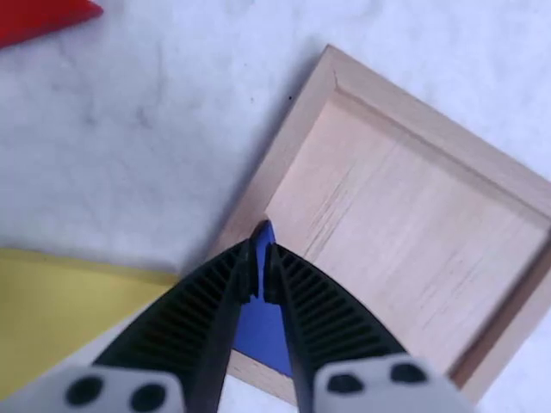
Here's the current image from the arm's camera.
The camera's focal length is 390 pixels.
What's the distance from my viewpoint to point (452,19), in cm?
About 13.7 cm.

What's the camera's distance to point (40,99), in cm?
About 13.8 cm.

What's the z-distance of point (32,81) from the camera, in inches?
About 5.4 in.

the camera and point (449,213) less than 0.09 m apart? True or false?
False.

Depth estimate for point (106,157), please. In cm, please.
About 14.1 cm.

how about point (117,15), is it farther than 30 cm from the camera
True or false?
False.

